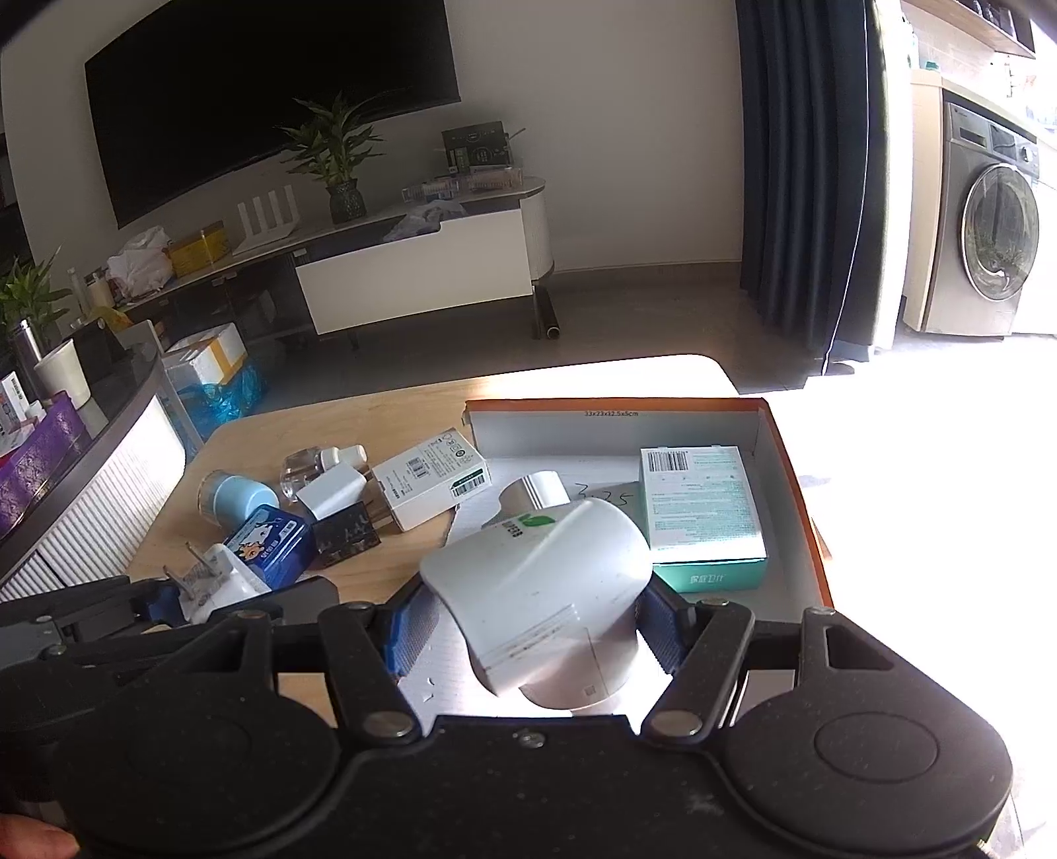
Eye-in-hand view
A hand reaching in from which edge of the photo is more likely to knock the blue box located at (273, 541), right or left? left
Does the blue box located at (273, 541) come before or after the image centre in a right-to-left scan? after
